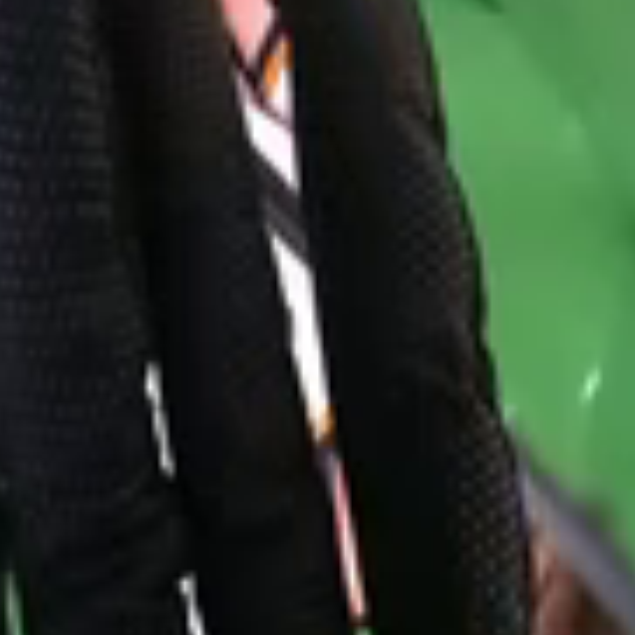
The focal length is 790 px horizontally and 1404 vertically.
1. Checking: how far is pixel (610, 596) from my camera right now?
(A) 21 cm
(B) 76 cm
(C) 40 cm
C
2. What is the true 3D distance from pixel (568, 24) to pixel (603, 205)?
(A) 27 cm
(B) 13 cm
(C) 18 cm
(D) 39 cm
B
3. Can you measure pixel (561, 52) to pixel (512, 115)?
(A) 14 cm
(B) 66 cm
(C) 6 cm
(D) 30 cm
C
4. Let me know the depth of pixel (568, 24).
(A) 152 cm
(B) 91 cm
B
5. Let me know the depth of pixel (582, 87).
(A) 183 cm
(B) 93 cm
B
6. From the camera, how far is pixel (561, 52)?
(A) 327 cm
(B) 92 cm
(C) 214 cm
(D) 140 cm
B
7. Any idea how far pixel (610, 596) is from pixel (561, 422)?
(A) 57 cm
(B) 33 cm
A
